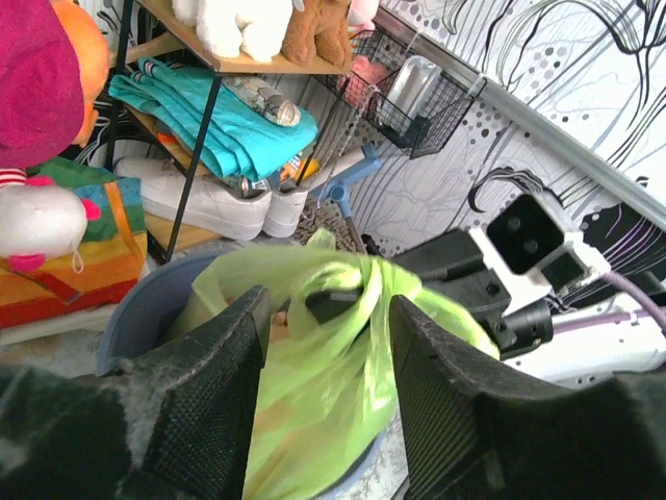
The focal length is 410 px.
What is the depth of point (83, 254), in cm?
60.5
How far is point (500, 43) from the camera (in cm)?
71.9
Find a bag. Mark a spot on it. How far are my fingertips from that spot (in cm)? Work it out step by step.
Where the fingertips would meet: at (328, 298), depth ≈ 15.0 cm
Bag: at (324, 386), depth ≈ 20.1 cm
Ahead = object depth − fingertip depth = 20.1 − 15.0 = 5.1 cm
Right of the fingertips ≈ -0.3 cm
Down from the fingertips ≈ 4.9 cm
Straight-line distance = √(ahead² + right² + down²) = √(5.1² + (-0.3)² + 4.9²) = 7.1 cm
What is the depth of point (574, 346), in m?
0.367
